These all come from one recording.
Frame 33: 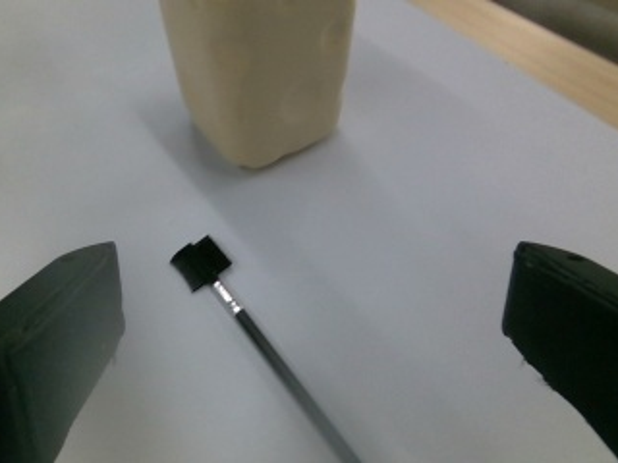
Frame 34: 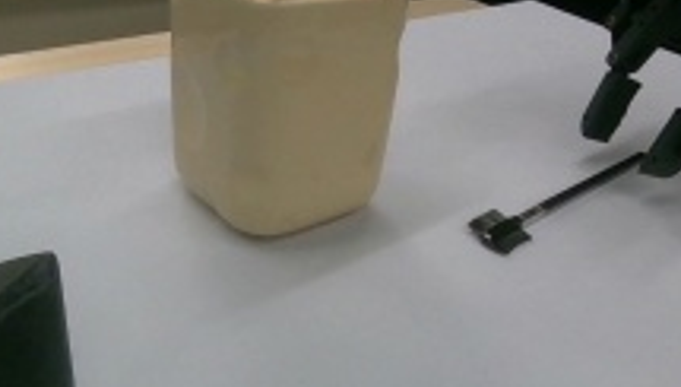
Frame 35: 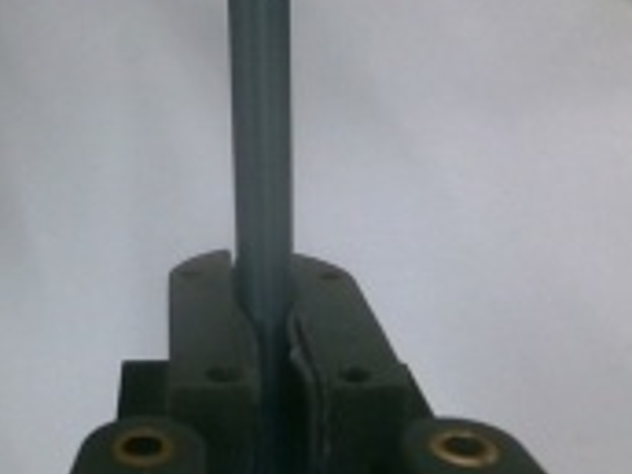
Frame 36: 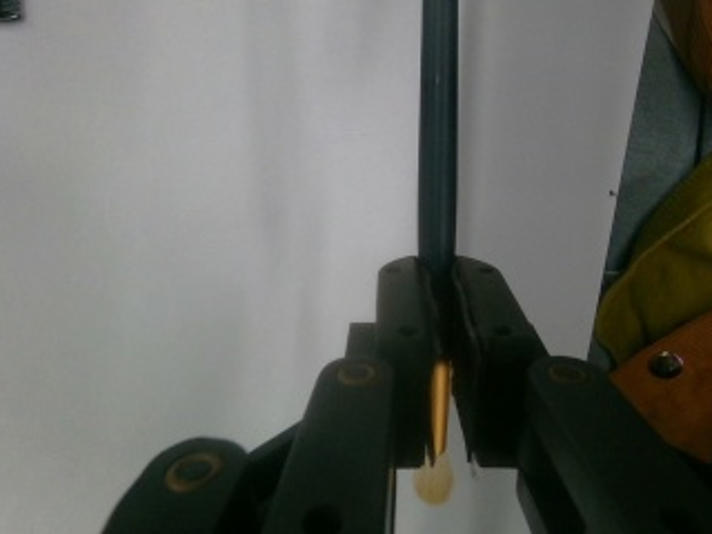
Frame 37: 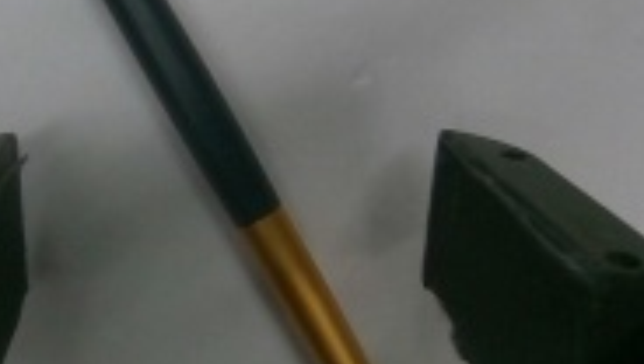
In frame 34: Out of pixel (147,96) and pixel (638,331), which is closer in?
Pixel (638,331).
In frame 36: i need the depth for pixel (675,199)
219mm.
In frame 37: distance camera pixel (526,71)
120mm.
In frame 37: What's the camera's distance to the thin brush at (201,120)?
105mm.
